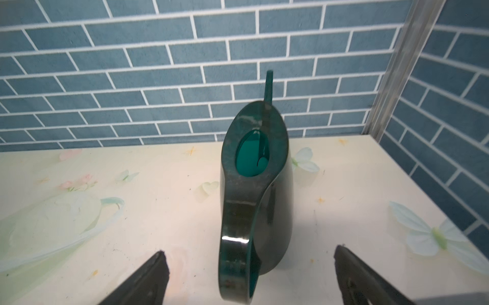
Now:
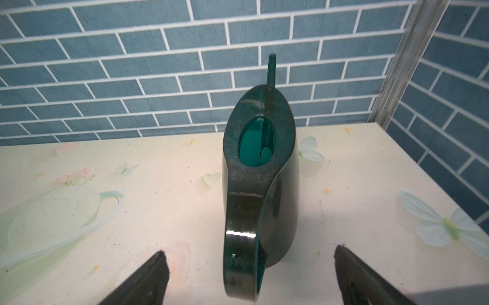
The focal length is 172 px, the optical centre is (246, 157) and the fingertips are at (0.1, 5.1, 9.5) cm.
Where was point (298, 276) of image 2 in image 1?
[292, 282]
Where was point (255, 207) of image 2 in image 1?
[249, 214]
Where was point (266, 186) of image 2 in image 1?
[260, 195]
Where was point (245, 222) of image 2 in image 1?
[239, 228]
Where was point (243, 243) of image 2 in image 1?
[237, 248]
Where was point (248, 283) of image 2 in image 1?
[241, 285]
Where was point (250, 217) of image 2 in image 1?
[244, 223]
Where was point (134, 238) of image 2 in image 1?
[133, 244]
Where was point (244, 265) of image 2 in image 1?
[237, 269]
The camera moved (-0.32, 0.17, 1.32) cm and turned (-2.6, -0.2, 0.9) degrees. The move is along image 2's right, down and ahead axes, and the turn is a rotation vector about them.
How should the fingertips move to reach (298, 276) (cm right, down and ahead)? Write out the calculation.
Same point in image 1: (292, 282)
Lens distortion: small
Corrected for the turn = (292, 282) rotated by (2.6, 0.2, -0.9) degrees = (293, 270)
Parallax in y = 270 - 276 = -6 px, too small to triangulate
Depth by eye ≈ 20.8 cm
Right of the camera ≈ 6.2 cm
Down from the camera ≈ 13.4 cm
Offset = (right, down, depth) - fingertips = (6.2, 13.4, 20.8) - (0.1, 5.1, 9.5) = (6.1, 8.3, 11.3) cm
Between the fingers? no
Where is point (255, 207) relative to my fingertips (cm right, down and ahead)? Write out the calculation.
Same point in image 1: (249, 214)
Lens distortion: small
Corrected for the turn = (249, 214) rotated by (2.6, 0.2, -0.9) degrees = (250, 205)
Parallax in x = 250 - 255 = -5 px, too small to triangulate
Depth by eye ≈ 11.9 cm
Right of the camera ≈ 0.6 cm
Down from the camera ≈ 3.2 cm
Offset = (right, down, depth) - fingertips = (0.6, 3.2, 11.9) - (0.1, 5.1, 9.5) = (0.5, -1.9, 2.4) cm
Between the fingers? no
